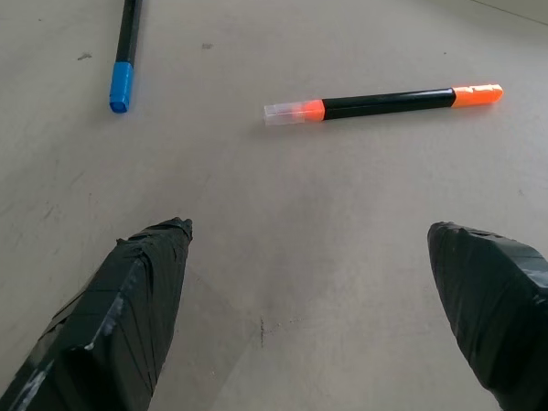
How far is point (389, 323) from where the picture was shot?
0.428 feet

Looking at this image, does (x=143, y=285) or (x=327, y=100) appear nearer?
(x=143, y=285)

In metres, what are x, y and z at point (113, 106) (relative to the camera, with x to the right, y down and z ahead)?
(-0.080, -0.050, 0.179)

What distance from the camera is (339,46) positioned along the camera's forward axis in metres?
0.216

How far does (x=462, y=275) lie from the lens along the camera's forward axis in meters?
0.082

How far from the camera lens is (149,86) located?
193 mm

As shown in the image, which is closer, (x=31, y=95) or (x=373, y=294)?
(x=373, y=294)

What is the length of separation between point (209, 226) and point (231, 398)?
0.064 m

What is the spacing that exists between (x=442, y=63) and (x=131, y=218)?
19.5 cm

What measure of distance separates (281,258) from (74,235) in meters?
0.084

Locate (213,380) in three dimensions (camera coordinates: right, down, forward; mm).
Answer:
(-20, 58, 118)

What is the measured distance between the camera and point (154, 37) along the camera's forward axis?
0.213 metres

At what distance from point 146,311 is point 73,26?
220 mm

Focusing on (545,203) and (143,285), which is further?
(545,203)

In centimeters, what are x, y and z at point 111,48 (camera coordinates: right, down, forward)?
(-9.6, -9.2, 20.8)

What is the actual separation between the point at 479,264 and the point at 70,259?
0.138m

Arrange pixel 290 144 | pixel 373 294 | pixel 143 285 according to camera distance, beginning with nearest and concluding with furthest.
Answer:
1. pixel 143 285
2. pixel 373 294
3. pixel 290 144

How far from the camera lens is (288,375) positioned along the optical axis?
0.120 metres

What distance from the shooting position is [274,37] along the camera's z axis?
21.8cm

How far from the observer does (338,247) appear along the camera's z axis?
147 millimetres

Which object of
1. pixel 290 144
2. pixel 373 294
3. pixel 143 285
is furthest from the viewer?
pixel 290 144

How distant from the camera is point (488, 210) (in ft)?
0.525
